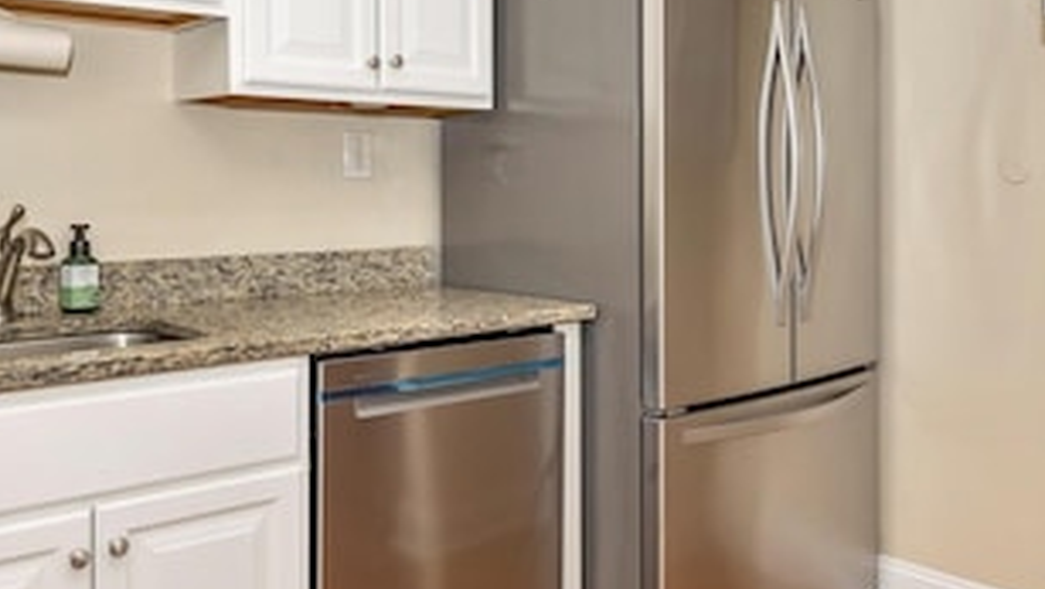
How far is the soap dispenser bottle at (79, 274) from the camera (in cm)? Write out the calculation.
Opposite edges: (79, 223), (79, 314)
Physical span ~ 19.1 cm
Span in pixels = 314 - 223 = 91 px
Focal length ~ 1090 px
Distance from the camera = focal length * physical span / span in pixels = 1090 * 19.1 / 91 = 228.8 cm
